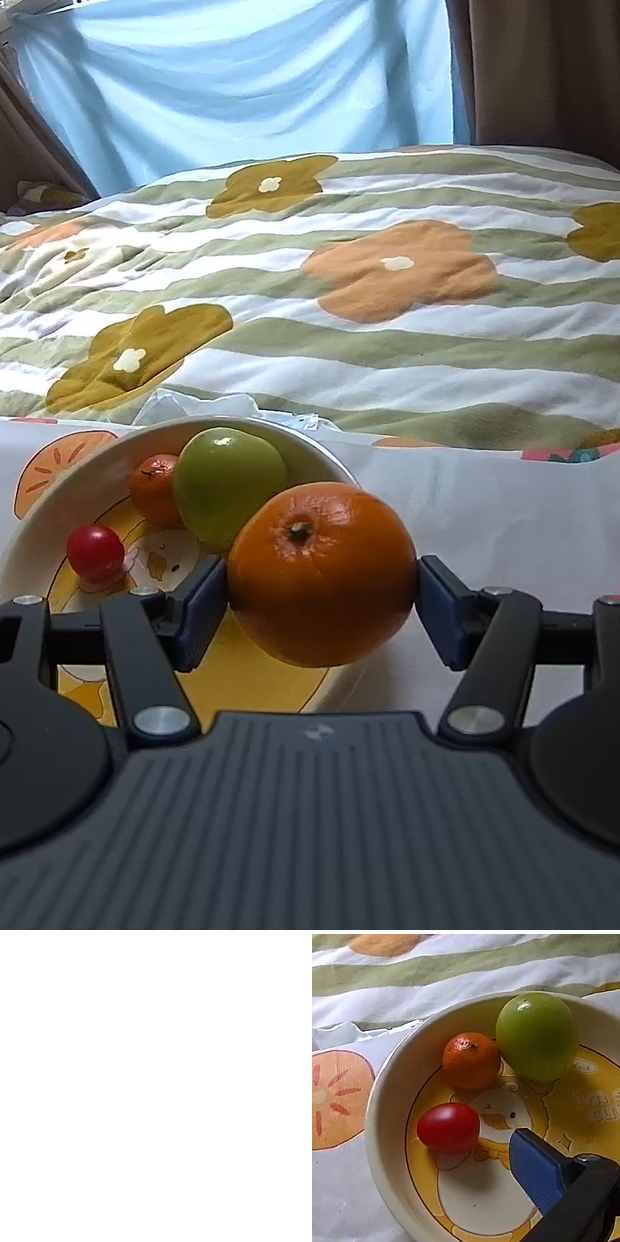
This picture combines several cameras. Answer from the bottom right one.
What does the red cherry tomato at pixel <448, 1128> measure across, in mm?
The real width of the red cherry tomato at pixel <448, 1128> is roughly 36 mm.

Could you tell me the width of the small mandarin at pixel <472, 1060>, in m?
The real width of the small mandarin at pixel <472, 1060> is roughly 0.038 m.

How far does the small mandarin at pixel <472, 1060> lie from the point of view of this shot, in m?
Measured from the camera, the small mandarin at pixel <472, 1060> is 0.255 m away.

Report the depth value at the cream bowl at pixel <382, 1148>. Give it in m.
Seen from the camera, the cream bowl at pixel <382, 1148> lies at a depth of 0.220 m.

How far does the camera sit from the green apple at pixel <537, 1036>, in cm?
In camera coordinates, the green apple at pixel <537, 1036> has a depth of 24.6 cm.

